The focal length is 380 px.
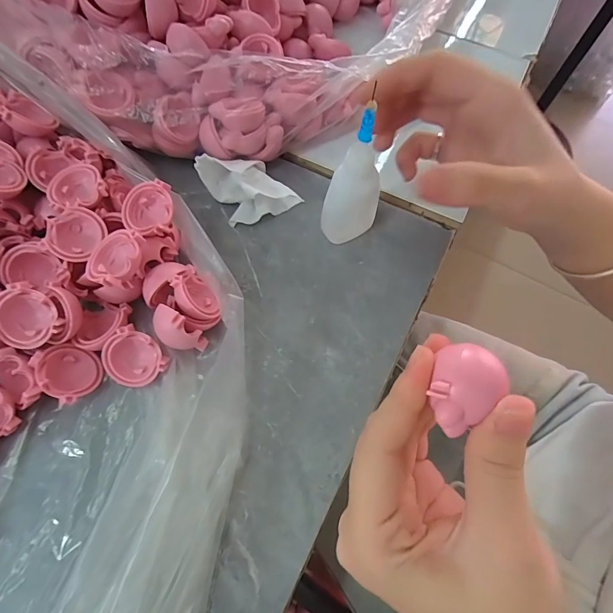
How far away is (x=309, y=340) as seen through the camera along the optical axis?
219mm

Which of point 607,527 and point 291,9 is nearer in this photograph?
point 607,527

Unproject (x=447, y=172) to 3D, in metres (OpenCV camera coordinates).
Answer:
(0.064, -0.061, 0.172)

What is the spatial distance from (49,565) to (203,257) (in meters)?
0.161

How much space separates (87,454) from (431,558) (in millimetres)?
167

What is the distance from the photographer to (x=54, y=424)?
19.6 centimetres

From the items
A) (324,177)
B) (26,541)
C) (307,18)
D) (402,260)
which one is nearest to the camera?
(26,541)

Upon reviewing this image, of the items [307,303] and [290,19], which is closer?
[307,303]

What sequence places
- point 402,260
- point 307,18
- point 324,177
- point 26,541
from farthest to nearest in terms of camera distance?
1. point 307,18
2. point 324,177
3. point 402,260
4. point 26,541

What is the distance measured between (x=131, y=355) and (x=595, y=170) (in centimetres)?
202.7

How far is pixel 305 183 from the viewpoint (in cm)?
26.3

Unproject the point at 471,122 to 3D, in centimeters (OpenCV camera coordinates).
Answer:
(8.8, -9.8, 20.1)

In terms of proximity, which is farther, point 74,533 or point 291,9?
point 291,9

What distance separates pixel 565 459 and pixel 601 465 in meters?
0.023

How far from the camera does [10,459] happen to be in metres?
0.188

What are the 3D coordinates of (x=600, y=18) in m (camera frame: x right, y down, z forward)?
(0.772, -0.756, 0.992)

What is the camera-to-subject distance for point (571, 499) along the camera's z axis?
26.8 cm

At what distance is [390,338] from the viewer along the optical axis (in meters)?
0.221

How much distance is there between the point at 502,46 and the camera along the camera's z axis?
0.582 metres

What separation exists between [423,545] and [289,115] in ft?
0.805

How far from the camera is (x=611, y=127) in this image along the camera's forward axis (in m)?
1.523

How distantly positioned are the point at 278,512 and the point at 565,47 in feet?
5.849

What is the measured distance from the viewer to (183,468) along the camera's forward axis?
18.0 cm
